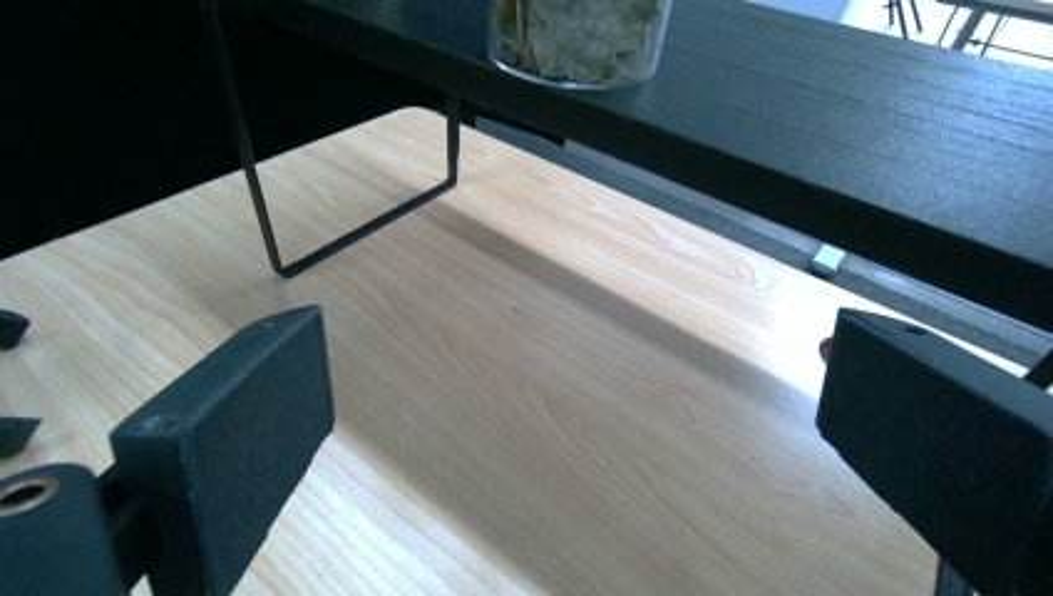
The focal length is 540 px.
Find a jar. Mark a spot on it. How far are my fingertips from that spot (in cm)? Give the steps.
Where the fingertips would meet: at (567, 328), depth: about 11.2 cm
Jar: at (574, 43), depth: about 17.7 cm
Ahead = object depth - fingertip depth = 17.7 - 11.2 = 6.5 cm
Right of the fingertips: about 0.8 cm
Down from the fingertips: about -9.0 cm
Distance = sqrt(ahead^2 + right^2 + down^2) = sqrt(6.5^2 + 0.8^2 + (-9.0)^2) = 11.1 cm
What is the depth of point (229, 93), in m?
0.325
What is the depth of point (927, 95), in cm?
20.8
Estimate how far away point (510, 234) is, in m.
0.486
